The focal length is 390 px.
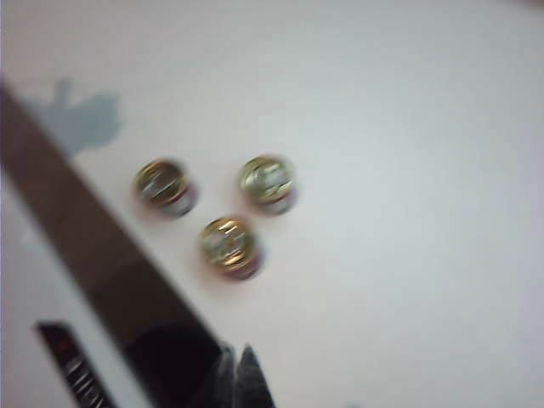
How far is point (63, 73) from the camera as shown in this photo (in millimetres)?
555

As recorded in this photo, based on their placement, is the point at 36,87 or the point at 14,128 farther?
the point at 36,87

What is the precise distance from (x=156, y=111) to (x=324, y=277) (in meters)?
0.304

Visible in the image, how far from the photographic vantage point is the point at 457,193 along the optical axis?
39.4 centimetres

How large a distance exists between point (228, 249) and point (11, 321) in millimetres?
232

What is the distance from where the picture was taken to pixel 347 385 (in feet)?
1.045

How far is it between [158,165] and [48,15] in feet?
1.415

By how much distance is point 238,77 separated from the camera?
51.3 centimetres

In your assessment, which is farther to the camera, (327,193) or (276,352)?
(327,193)

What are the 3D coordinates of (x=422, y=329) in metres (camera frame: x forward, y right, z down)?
(0.333, 0.124, 0.109)

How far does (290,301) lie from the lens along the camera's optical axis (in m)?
0.357

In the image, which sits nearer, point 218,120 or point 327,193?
point 327,193

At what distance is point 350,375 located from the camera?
322mm

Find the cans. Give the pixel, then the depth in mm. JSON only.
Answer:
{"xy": [163, 188], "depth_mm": 393}

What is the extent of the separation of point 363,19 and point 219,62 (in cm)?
21.0

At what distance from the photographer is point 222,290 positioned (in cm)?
37.0

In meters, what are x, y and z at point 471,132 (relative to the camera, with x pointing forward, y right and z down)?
(0.430, 0.215, -0.078)

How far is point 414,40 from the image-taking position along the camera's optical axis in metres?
0.515
